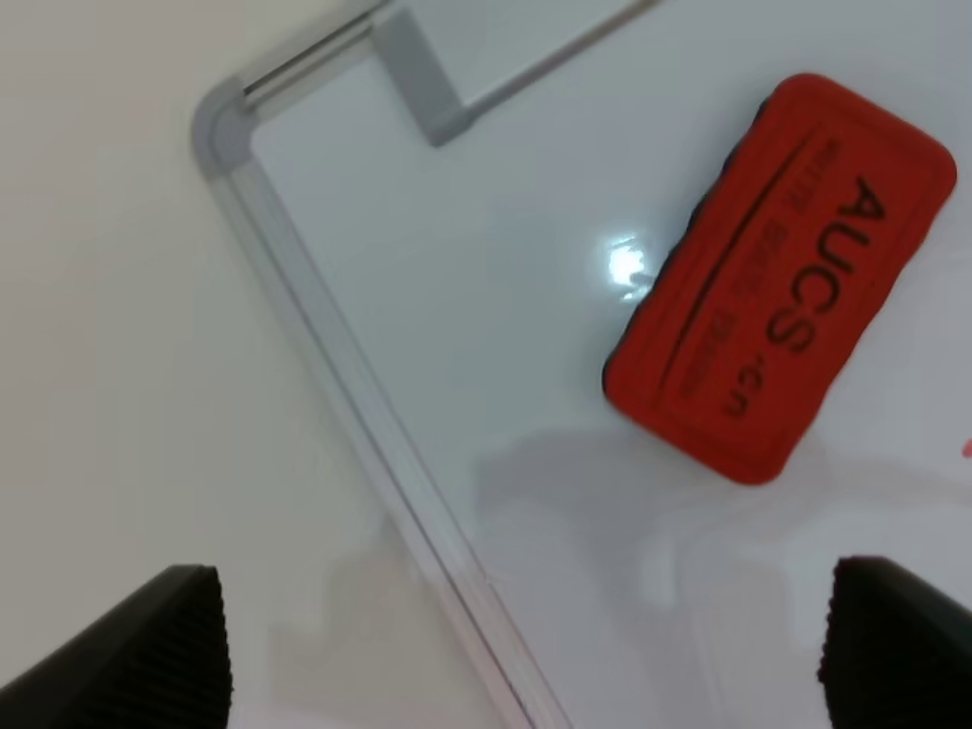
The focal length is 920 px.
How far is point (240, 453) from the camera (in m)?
0.28
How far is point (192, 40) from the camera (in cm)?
28.3
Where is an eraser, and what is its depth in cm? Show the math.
Position in the image: (784, 272)
Edges: (675, 445), (882, 108)
Span in the image = sqrt((882 - 675)**2 + (445 - 108)**2) = 395 px
True span ~ 10.2 cm
Depth = focal length * true span / span in the image = 920 * 10.2 / 395 = 23.8 cm
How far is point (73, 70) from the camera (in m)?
0.29
